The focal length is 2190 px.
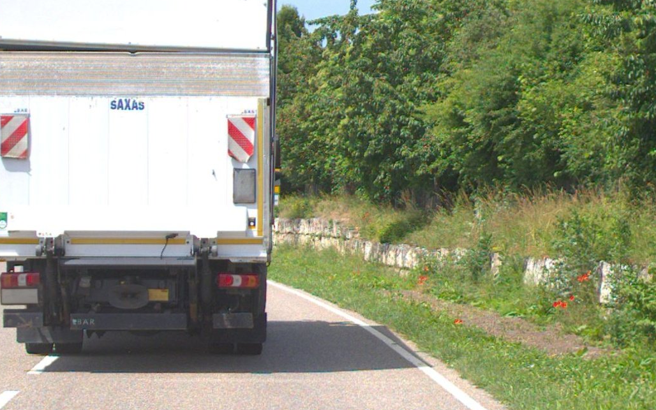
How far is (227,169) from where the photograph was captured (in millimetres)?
18888

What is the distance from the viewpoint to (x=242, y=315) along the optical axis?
19.0m

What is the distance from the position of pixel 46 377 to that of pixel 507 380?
4.02m

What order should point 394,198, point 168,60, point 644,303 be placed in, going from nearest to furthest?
point 168,60 < point 644,303 < point 394,198

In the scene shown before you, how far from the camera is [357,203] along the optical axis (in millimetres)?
68741

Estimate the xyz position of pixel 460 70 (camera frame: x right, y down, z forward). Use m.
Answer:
(3.18, -3.20, 52.43)

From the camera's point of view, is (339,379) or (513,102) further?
(513,102)

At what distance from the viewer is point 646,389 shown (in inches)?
692

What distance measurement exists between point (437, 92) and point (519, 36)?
7.89 ft

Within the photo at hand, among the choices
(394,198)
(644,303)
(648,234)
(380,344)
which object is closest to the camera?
(380,344)

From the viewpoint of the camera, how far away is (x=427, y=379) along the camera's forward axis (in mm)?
19064

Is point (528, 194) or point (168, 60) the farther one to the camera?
point (528, 194)

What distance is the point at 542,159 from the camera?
4405cm

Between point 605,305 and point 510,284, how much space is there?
8382mm

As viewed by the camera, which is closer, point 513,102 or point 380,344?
point 380,344

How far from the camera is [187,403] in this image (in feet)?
53.6

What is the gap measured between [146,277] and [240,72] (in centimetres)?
331

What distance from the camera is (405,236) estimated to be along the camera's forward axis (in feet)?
178

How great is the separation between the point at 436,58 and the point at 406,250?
15.3 feet

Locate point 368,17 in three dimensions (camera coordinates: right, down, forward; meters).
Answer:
(0.98, -4.48, 52.62)

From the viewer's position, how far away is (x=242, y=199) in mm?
18840

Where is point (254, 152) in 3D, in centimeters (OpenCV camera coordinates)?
(-63, -45, 1893)

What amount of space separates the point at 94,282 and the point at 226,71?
10.6 feet
